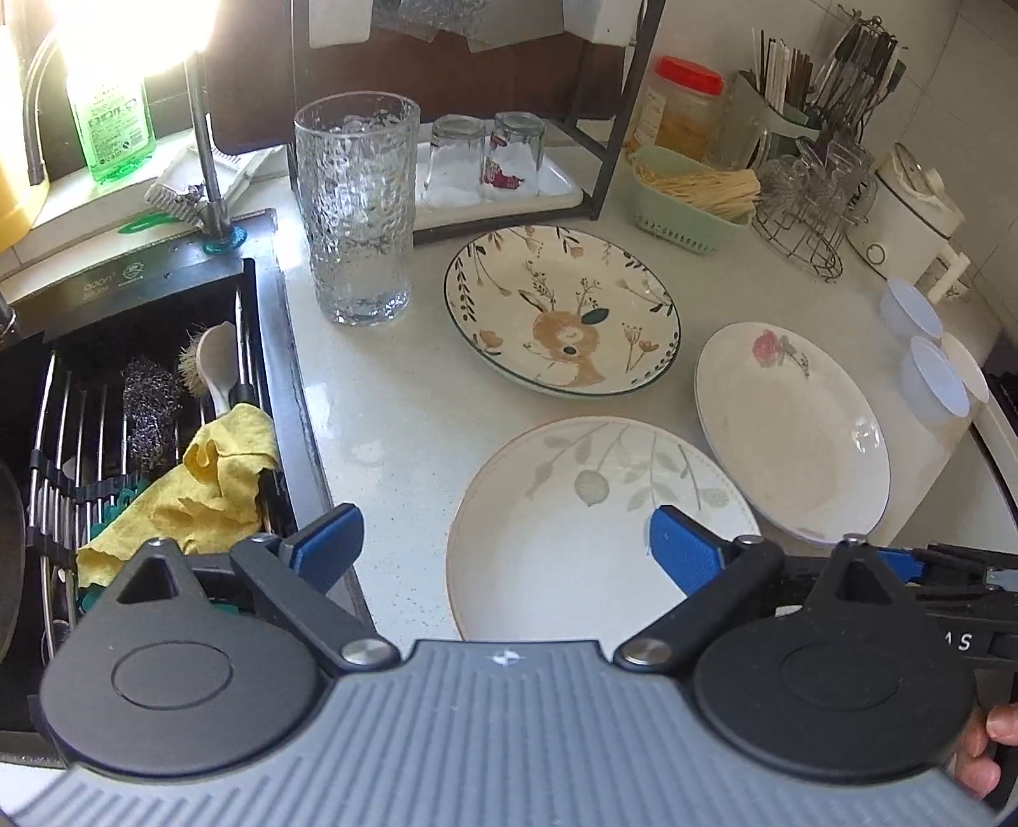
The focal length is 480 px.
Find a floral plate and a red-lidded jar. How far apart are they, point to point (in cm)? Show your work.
Floral plate: pixel (560, 308), depth ~ 37.1 cm
Red-lidded jar: pixel (684, 102), depth ~ 47.2 cm
Offset across the image ~ 33.9 cm
Depth offset = 47.2 - 37.1 = 10.1 cm
Total distance = sqrt(offset across the image**2 + depth offset**2) = sqrt(33.9**2 + 10.1**2) = 35.4 cm
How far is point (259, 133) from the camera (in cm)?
30.7
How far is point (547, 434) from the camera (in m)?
0.28
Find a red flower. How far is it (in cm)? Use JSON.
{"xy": [765, 348], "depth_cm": 36.6}
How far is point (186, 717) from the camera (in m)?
0.04
